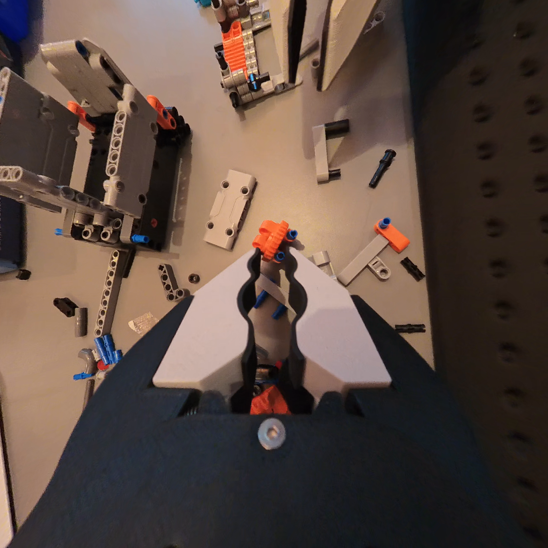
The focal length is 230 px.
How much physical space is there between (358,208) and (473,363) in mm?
110

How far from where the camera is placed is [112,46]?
21.1 cm

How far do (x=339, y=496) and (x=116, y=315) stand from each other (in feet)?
0.678

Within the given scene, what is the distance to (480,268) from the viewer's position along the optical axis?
4.87 inches

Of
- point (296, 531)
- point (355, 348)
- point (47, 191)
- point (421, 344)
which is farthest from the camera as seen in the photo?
point (421, 344)

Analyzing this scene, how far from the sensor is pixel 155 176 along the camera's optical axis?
167 mm

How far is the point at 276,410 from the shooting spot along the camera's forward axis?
152 millimetres

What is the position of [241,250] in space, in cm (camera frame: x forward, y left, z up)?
(17.3, 2.5, 1.8)

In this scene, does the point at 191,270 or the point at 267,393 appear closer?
the point at 267,393

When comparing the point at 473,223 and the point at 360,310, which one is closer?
the point at 360,310

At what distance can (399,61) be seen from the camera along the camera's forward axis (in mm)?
157

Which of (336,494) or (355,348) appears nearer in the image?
(336,494)

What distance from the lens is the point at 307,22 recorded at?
17.4 cm

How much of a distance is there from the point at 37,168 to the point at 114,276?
0.083 meters

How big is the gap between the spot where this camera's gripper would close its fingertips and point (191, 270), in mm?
72

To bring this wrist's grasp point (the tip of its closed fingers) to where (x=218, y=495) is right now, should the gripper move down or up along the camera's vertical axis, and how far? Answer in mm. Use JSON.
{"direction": "down", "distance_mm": 55}

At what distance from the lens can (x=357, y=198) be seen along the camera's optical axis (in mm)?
157

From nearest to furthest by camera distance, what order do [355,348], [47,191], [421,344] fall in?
[355,348] < [47,191] < [421,344]

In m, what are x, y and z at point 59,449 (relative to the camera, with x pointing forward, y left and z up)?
(0.193, 0.180, -0.147)

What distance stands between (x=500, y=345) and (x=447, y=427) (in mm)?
101

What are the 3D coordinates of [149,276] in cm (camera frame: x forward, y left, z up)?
(18.7, 10.1, -0.2)

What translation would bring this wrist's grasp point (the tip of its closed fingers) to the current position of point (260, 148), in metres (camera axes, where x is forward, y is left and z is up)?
(0.023, 0.010, 0.080)

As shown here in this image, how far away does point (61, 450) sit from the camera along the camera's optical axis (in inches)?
7.58

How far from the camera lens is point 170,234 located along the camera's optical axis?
18.6cm

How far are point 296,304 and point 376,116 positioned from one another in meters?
0.147

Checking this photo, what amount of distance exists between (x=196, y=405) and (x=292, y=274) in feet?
0.212

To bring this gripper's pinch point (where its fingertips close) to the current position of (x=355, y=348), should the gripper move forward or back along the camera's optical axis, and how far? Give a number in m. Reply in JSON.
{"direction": "back", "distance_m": 0.080}
